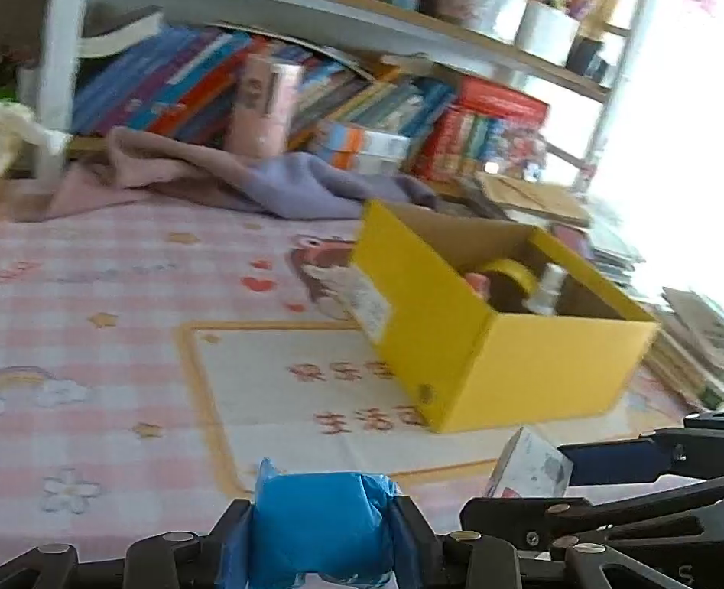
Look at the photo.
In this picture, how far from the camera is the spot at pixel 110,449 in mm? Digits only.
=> 342
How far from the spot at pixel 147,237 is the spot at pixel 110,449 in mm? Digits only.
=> 342
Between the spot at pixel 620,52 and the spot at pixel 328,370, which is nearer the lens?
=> spot at pixel 328,370
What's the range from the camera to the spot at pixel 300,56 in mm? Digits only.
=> 855
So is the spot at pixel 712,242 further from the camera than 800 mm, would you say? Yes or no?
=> yes
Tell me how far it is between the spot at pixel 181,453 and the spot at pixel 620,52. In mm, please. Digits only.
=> 1046
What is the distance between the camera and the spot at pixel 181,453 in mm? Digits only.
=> 360
